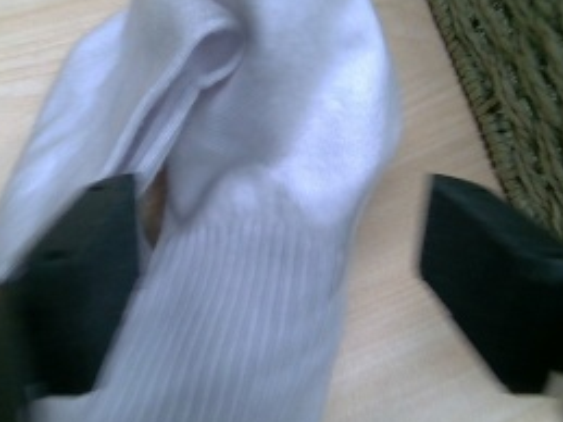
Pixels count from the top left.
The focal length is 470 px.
> Range to the point at (53, 11) (cm)? No need to be exact. Don't use digits.
sixteen centimetres
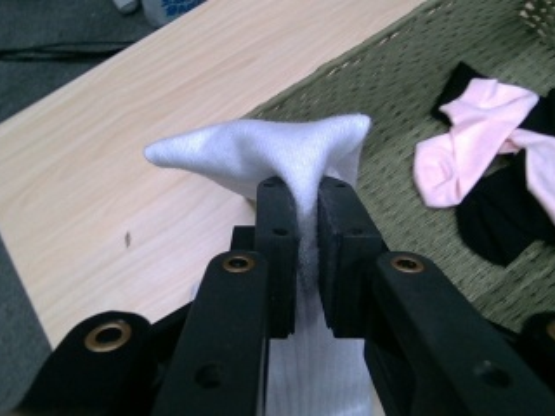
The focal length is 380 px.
> Range to the point at (153, 227) (cm)? No need to be exact. Don't use digits.
thirty-nine centimetres
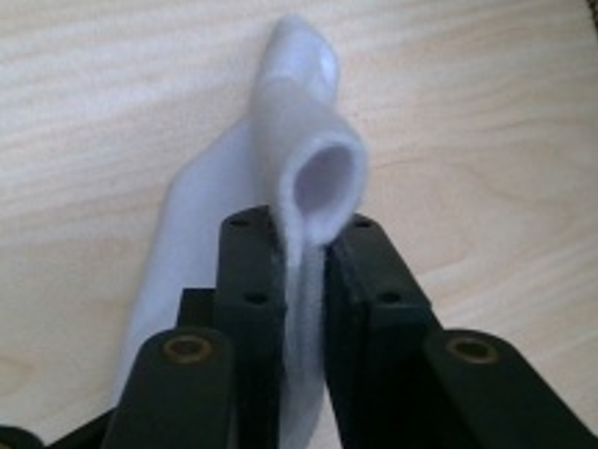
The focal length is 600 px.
> Range to the sock near (292, 223) (cm)? No need to be exact. Don't use digits.
ten centimetres
